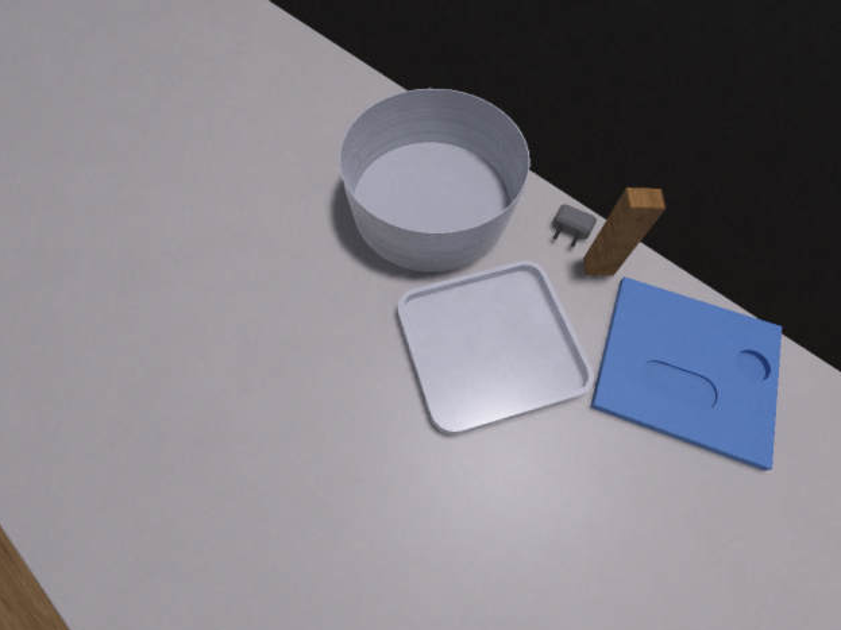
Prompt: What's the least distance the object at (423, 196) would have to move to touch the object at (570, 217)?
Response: 0.044 m

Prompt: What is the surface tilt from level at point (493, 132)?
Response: 86°

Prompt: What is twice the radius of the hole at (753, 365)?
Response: 0.030 m

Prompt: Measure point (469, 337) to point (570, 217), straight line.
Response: 0.168 m

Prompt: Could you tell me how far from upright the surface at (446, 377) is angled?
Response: 90°

